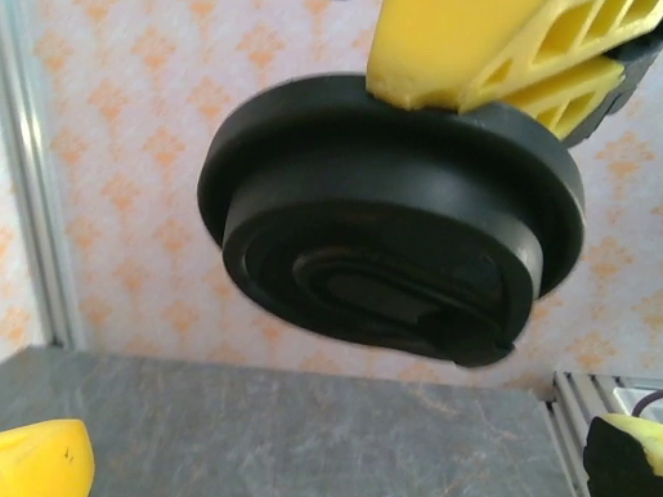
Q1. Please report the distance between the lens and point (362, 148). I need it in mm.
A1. 92 millimetres

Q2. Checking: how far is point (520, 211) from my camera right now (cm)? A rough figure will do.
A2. 10 centimetres

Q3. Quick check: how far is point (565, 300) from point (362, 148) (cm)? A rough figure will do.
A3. 62 centimetres

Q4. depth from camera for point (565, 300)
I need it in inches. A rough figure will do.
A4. 25 inches

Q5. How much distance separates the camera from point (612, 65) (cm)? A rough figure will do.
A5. 11 centimetres

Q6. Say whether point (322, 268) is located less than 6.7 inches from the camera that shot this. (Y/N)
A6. Y

